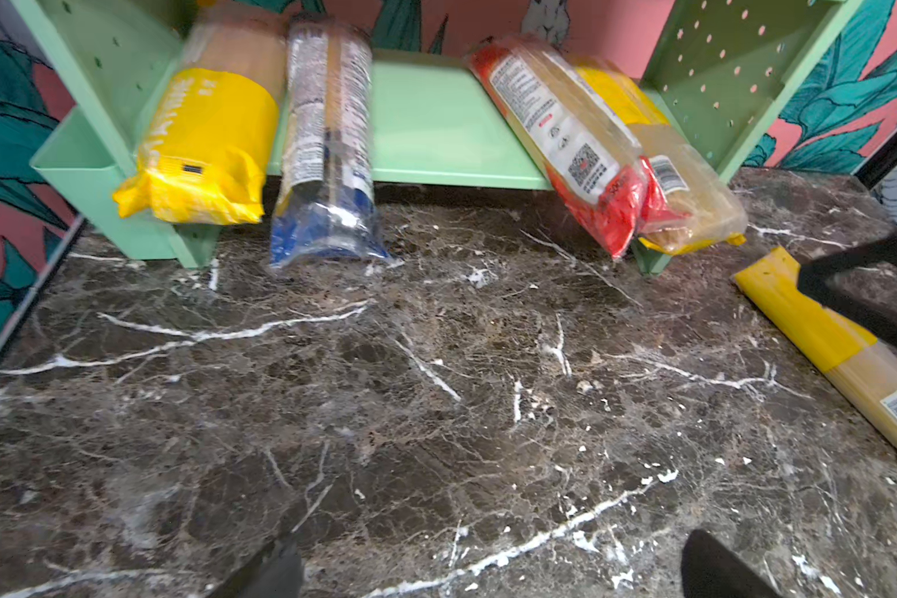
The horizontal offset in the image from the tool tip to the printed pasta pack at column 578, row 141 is 7.3 cm to the right.
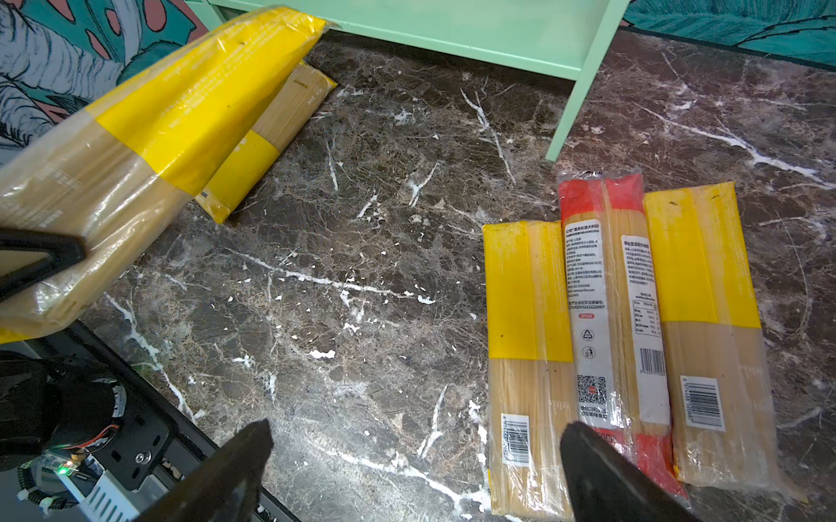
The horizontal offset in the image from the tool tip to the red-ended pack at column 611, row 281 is 19.7 cm to the right.
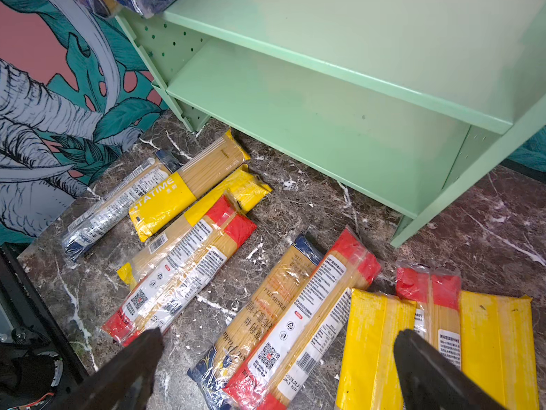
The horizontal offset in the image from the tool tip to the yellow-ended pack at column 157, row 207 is 23.2 cm to the left.
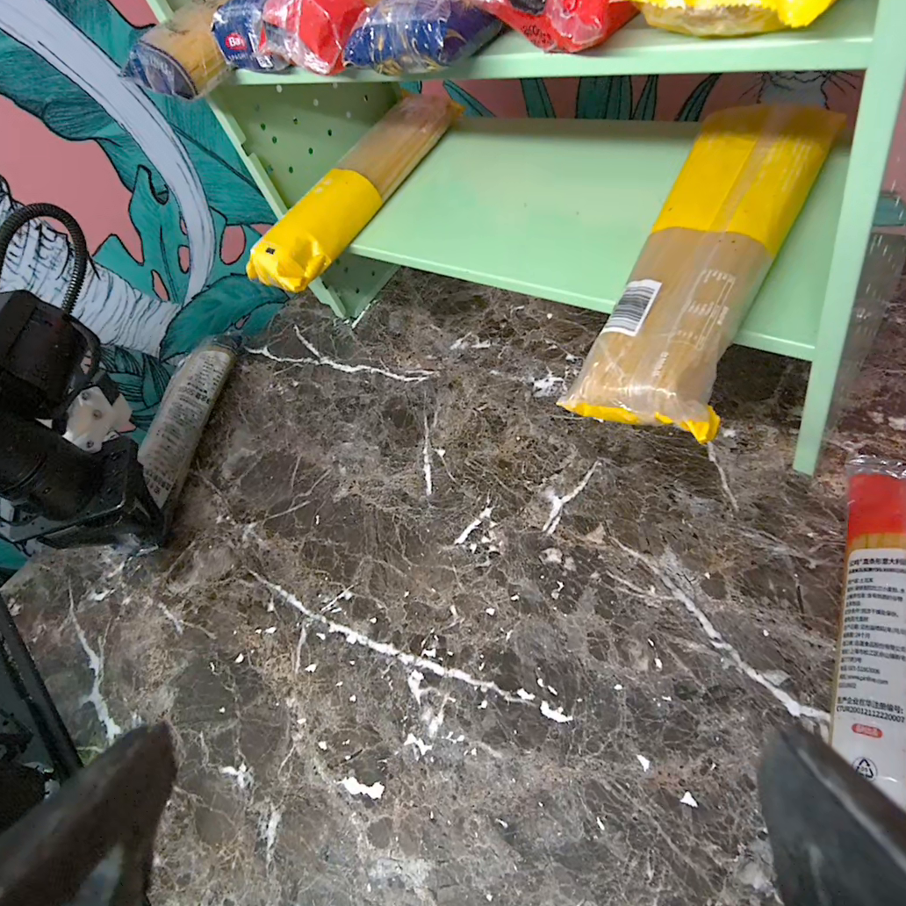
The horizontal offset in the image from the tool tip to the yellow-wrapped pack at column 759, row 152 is 19.8 cm to the right.
